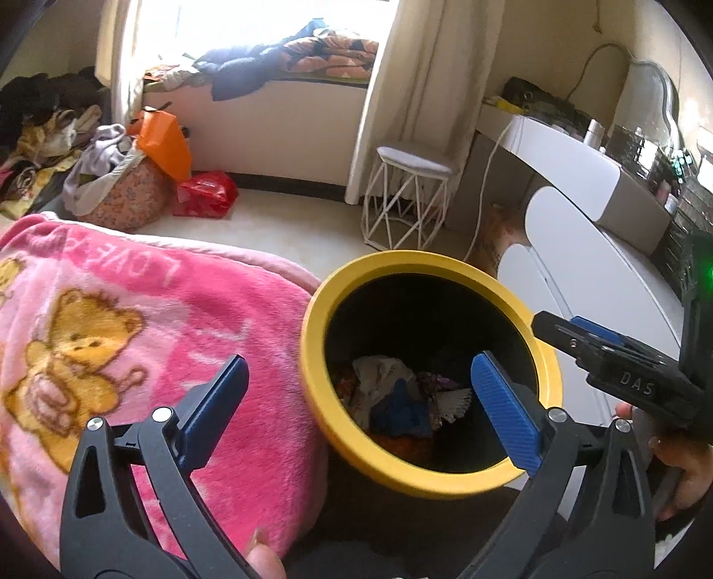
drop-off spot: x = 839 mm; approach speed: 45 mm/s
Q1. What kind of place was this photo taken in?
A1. It looks like a lived-in bedroom with a window and curtains.

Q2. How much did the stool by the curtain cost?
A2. Can't tell from the photo.

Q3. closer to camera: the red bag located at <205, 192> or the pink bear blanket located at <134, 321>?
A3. pink bear blanket

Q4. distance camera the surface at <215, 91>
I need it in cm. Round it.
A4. 103

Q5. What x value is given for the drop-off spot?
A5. The drop-off spot is given as x = 839 mm.

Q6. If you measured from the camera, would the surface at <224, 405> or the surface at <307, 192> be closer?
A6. surface at <224, 405>

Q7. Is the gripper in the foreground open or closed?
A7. The gripper is open, with its two jaws spread apart.

